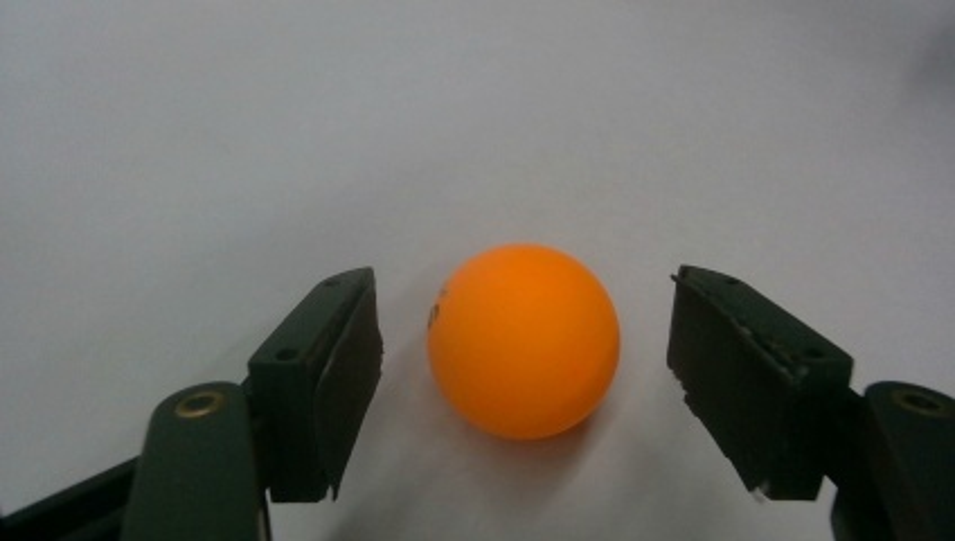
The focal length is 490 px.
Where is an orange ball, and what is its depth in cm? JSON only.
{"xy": [523, 339], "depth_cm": 8.7}
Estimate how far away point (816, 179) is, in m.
0.178
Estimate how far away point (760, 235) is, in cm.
15.8
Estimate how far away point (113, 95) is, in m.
0.166
